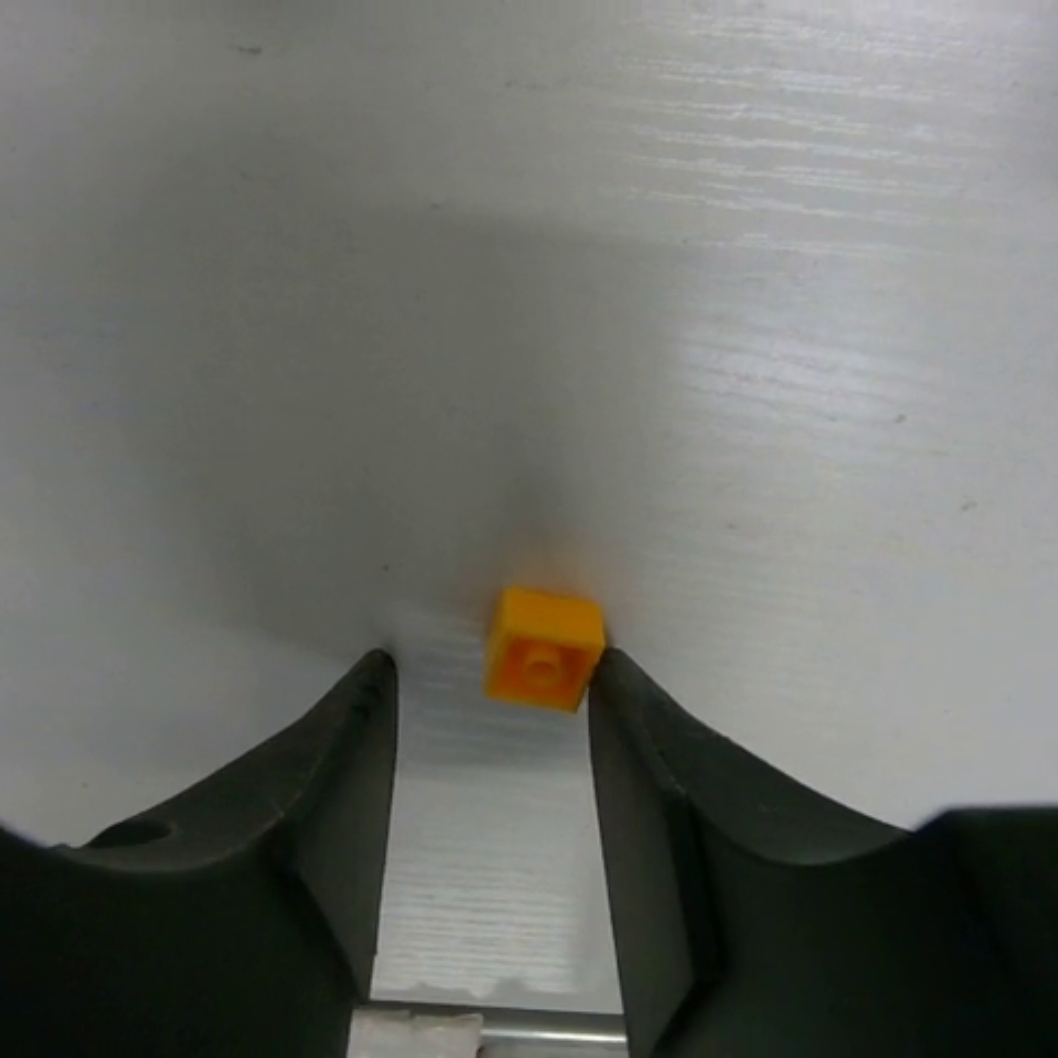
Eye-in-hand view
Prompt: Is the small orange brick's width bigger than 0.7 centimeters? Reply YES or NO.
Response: YES

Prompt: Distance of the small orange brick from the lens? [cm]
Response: 13.5 centimeters

